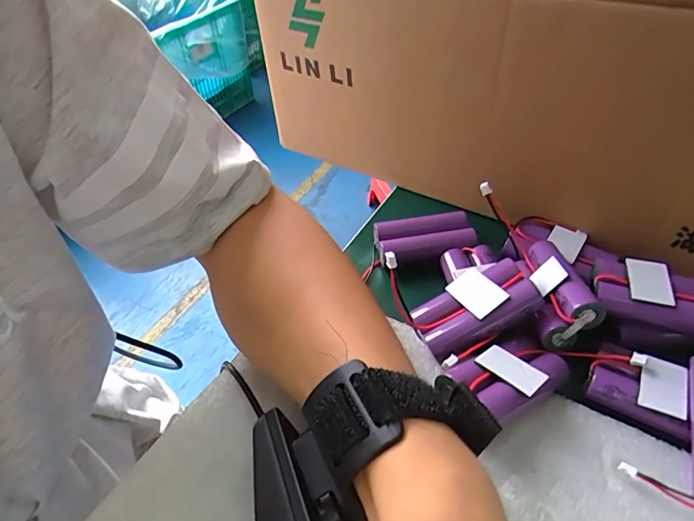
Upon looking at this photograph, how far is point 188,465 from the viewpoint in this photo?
0.224 metres

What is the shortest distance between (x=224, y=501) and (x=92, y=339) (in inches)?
4.92

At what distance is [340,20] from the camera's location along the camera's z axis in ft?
1.040

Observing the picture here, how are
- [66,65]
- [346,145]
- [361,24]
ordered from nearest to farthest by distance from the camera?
[66,65]
[361,24]
[346,145]

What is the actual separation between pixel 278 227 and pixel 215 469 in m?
0.126

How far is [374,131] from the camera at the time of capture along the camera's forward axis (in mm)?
362

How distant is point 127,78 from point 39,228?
79 mm

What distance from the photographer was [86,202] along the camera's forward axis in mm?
210

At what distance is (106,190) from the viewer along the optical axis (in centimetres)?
20.9

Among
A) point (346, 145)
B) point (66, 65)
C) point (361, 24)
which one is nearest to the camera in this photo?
point (66, 65)

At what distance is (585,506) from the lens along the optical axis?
0.204 metres

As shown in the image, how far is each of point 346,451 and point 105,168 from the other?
15.4 cm

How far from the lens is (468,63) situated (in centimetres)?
30.6

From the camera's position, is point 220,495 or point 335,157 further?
point 335,157

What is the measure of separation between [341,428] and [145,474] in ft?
0.397

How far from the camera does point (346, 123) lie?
36.7cm

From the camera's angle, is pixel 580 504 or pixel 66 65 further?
pixel 580 504

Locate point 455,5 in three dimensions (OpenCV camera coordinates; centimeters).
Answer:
(6.2, -14.6, 26.7)

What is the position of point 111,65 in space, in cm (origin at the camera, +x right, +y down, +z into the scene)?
(-10.3, -8.5, 20.3)

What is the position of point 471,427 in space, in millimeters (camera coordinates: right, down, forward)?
(44, 59, 166)

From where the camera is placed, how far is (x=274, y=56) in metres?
0.368

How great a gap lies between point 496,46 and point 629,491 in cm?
24.3

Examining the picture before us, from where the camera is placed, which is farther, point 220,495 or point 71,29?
point 220,495
